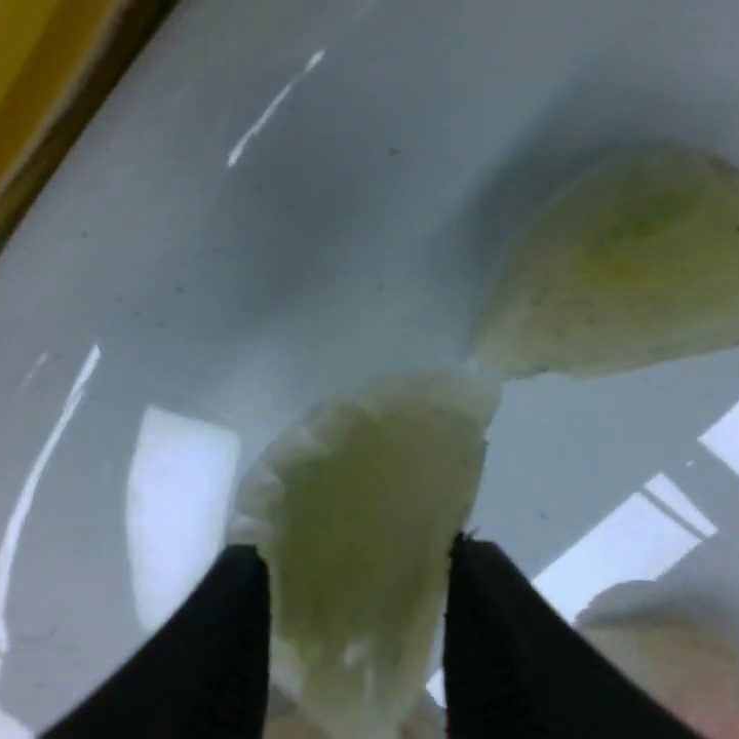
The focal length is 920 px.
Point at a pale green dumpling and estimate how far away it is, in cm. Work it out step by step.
Pixel: (666, 268)
Edges: (618, 158), (662, 360)
Size in the image = sqrt((662 - 618)^2 + (360 - 158)^2) = 207 px
Actual size: about 3.2 cm
Distance from the camera = focal length * actual size / size in the image = 920 * 3.2 / 207 = 14.2 cm
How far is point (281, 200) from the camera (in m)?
0.14
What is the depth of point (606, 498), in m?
0.16
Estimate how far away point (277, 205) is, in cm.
13.5
